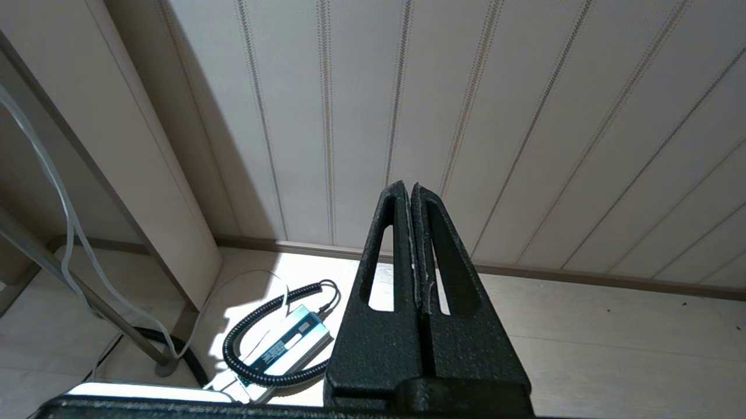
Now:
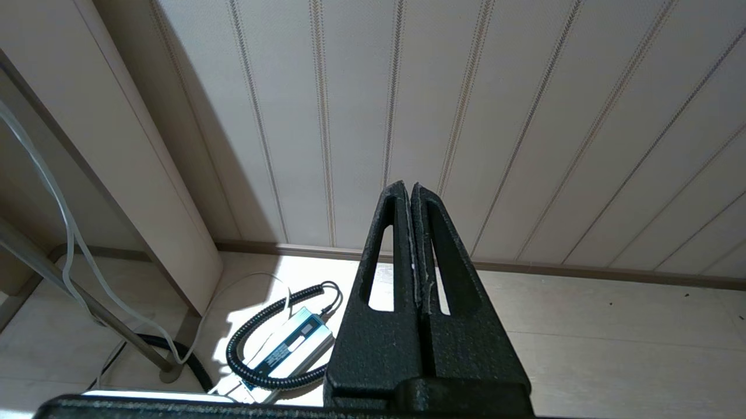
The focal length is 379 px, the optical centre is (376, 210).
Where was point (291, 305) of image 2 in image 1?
[289, 302]
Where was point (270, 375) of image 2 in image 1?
[266, 371]
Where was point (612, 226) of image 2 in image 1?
[613, 233]
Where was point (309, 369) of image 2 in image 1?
[305, 367]
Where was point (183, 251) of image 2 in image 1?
[182, 245]
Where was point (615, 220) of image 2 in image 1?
[616, 227]
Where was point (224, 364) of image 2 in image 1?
[220, 360]
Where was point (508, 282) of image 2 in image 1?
[507, 286]
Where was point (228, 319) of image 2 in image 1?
[226, 314]
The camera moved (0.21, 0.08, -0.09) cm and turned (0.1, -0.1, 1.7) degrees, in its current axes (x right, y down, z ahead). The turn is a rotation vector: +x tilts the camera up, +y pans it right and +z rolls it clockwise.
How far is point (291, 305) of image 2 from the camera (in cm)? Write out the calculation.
Match in image 1: (289, 302)
Lens distortion: small
Without the rotation = (289, 302) rotated by (-0.1, 0.1, -1.7) degrees = (292, 305)
Disparity in x = 292 - 291 = 1 px, too small to triangulate
Depth by eye ≈ 71.0 cm
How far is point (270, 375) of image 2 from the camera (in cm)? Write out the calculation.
Match in image 1: (266, 371)
Lens distortion: small
Without the rotation = (266, 371) rotated by (-0.1, 0.1, -1.7) degrees = (271, 375)
Disparity in x = 271 - 270 = 1 px, too small to triangulate
Depth by eye ≈ 61.0 cm
